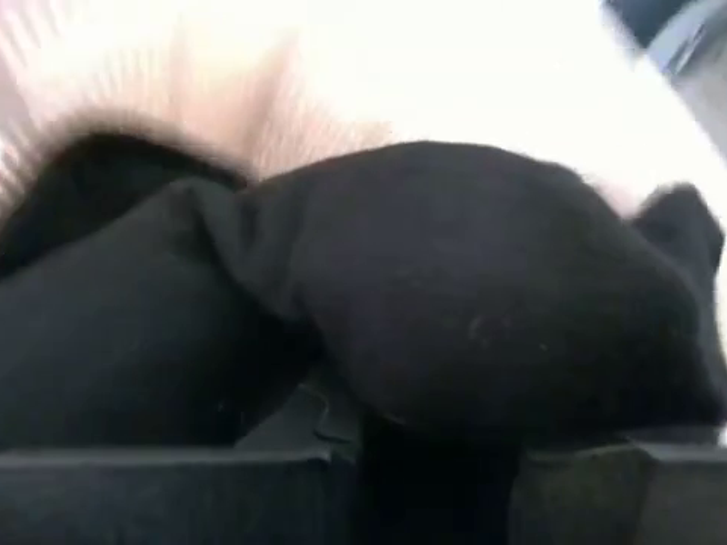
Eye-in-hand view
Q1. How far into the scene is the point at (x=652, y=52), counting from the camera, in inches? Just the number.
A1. 33.5

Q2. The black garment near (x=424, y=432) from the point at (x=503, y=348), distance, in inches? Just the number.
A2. 0.7

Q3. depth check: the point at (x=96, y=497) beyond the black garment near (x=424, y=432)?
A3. No

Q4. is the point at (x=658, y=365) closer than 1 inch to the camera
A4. No

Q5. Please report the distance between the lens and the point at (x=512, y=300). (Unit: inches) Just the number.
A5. 2.7

